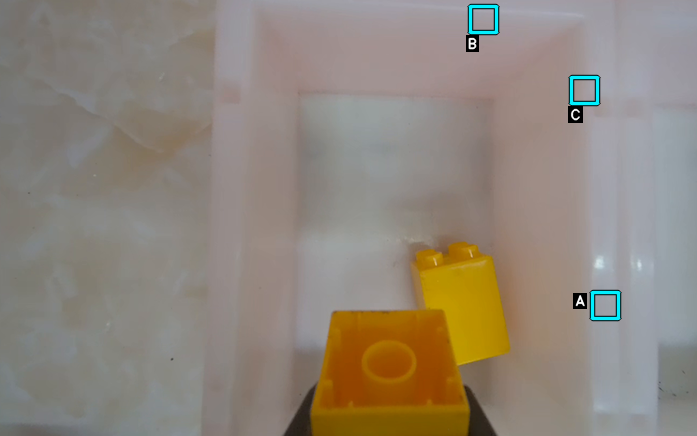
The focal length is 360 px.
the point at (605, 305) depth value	10.1 cm
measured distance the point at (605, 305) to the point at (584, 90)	6.1 cm
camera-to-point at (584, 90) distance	10.1 cm
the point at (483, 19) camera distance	10.4 cm
